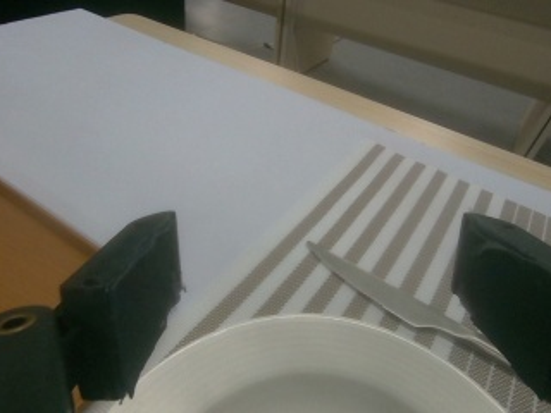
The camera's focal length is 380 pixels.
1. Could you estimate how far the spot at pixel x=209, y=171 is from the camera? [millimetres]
346 mm
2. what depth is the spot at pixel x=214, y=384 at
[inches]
7.1 in
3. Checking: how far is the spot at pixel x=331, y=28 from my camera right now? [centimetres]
167.4 cm
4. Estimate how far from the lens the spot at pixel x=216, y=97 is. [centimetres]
45.1 cm
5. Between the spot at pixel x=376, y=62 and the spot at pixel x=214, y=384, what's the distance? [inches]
89.7 in
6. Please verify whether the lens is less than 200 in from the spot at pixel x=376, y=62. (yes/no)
yes
